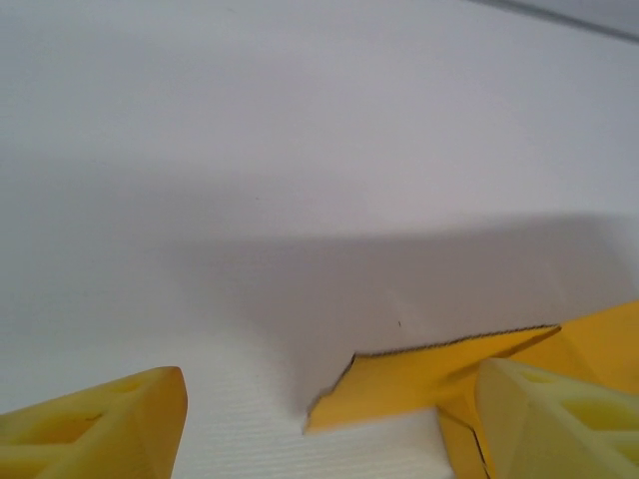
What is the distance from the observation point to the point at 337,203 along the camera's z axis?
272mm

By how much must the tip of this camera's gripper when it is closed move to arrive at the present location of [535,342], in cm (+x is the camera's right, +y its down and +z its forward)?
(8.7, 0.7, 6.5)

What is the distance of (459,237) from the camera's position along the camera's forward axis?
0.973 feet

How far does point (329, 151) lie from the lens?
287 mm

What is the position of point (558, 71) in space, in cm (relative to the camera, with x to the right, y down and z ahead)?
(27.3, -19.0, 43.7)

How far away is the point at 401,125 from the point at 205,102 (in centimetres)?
15.6

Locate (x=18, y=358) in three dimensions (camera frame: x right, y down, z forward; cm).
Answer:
(-13.9, 5.6, 18.1)

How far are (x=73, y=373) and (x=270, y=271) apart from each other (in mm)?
112

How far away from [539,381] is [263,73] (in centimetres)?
28.0

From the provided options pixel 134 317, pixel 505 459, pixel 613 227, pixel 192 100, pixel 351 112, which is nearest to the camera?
pixel 505 459

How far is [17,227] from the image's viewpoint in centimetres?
20.2

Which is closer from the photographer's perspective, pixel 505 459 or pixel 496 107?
pixel 505 459

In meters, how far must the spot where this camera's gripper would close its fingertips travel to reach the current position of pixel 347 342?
0.147

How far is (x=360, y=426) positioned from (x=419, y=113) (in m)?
0.251

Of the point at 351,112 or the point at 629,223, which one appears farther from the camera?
the point at 629,223

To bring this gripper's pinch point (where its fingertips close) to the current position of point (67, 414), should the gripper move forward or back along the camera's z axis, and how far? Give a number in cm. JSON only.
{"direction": "back", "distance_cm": 2.2}

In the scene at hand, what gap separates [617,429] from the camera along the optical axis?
6.8 centimetres

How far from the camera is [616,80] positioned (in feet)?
1.553

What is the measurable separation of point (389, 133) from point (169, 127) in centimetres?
16.7

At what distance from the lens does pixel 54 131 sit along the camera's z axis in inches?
8.94

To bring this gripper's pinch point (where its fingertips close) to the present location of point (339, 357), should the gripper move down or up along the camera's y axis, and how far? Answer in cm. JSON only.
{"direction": "down", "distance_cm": 3.5}

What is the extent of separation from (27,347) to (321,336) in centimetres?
14.9

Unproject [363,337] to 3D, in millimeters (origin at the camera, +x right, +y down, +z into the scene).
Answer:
(29, 60, 241)

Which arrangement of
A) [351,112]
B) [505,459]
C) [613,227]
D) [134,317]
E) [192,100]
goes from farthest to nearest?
[613,227]
[351,112]
[192,100]
[134,317]
[505,459]

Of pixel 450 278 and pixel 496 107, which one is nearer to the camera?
pixel 450 278

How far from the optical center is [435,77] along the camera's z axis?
361 millimetres

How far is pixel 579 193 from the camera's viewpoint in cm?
36.5
